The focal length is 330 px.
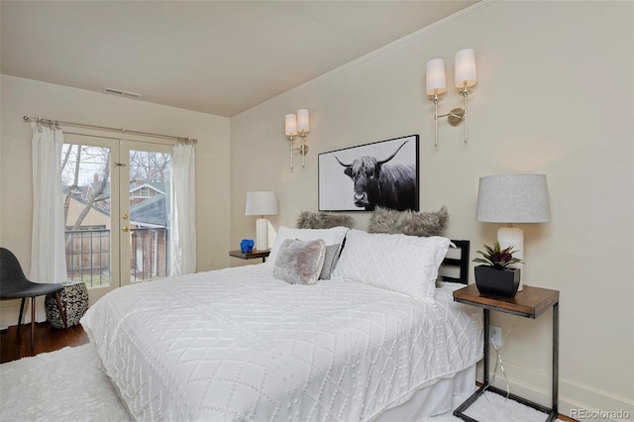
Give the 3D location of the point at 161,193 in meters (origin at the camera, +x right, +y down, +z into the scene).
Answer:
(-2.06, -0.23, 4.40)

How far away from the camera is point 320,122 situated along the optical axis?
11.3 feet

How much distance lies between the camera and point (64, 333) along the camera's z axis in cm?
317

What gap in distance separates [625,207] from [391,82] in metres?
1.79

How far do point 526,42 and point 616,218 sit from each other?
1162mm

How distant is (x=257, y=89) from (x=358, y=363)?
327 centimetres

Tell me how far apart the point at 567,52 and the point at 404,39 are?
115cm

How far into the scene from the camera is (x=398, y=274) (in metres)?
2.02

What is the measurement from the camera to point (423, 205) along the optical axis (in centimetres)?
257

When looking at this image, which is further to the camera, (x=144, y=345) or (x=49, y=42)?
(x=49, y=42)

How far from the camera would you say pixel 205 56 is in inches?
117

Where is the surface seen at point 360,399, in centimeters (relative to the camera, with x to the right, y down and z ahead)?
(18, 79, 139)

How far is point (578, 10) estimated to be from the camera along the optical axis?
73.4 inches

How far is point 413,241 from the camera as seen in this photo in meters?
2.12

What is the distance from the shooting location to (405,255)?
206 centimetres

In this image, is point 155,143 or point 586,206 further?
point 155,143

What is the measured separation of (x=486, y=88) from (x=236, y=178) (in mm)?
3538

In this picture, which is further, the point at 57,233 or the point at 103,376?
the point at 57,233

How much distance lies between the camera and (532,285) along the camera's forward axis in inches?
80.1

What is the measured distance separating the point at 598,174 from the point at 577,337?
3.01 ft

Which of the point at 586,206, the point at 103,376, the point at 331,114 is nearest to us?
the point at 586,206

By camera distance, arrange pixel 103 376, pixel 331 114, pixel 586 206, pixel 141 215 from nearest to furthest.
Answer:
1. pixel 586 206
2. pixel 103 376
3. pixel 331 114
4. pixel 141 215

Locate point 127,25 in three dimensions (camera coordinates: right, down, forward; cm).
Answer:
(-140, -137, 244)
